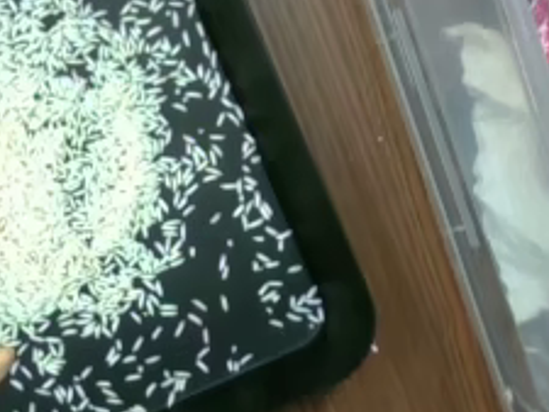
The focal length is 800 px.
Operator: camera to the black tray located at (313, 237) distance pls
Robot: 33.1 cm
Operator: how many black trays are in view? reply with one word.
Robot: one
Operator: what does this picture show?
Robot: lots of white rice-like grains are spread on a black tray on a brown wood-grain table, with a clear plastic container off to the right.
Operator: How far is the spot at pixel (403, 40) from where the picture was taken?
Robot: 34.5 cm
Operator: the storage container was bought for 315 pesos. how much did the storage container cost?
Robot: 315 pesos
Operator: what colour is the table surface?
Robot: brown
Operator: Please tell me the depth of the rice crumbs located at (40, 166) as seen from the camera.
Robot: 31.7 cm
